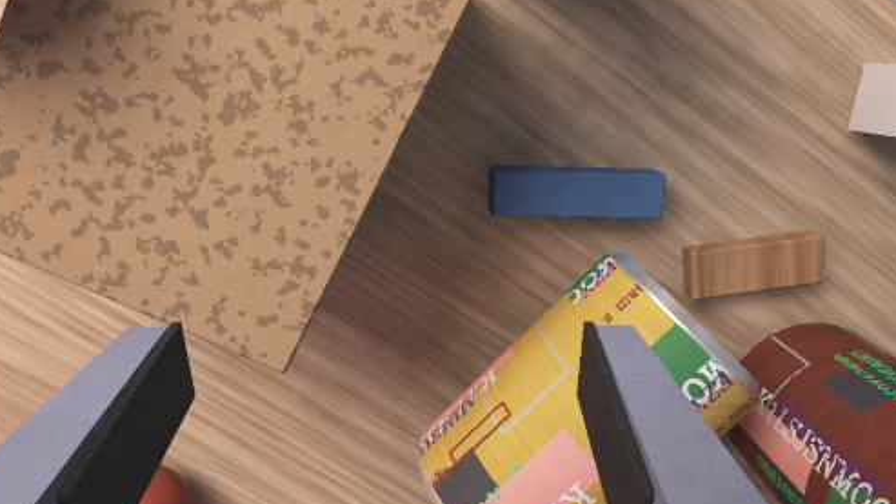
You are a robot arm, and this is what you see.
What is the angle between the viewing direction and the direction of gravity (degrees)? about 16°
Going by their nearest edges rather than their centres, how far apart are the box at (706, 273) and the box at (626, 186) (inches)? about 0.9 inches
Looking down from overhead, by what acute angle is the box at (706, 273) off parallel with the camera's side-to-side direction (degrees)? about 7°
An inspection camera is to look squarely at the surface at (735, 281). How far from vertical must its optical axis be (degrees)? about 0°
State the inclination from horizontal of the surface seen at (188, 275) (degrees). about 0°
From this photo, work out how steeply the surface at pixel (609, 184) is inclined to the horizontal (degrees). about 2°
